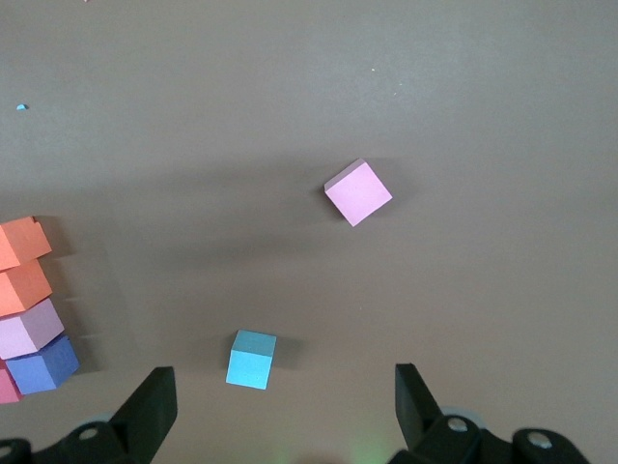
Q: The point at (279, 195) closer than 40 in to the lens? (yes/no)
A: Yes.
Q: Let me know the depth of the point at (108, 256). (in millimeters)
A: 569 mm.
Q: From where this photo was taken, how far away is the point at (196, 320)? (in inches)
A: 23.4 in.
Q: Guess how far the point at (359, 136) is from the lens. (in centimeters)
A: 51.0 cm.
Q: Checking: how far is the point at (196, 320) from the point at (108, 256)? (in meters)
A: 0.166 m.
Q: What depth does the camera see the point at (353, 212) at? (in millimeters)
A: 481 mm.
